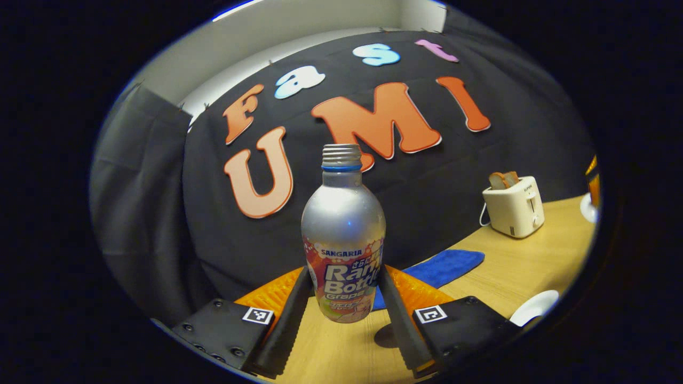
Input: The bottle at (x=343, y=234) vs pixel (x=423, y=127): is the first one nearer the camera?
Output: yes
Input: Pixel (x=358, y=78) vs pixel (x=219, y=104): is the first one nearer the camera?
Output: yes
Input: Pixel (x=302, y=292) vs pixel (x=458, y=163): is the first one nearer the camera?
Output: yes
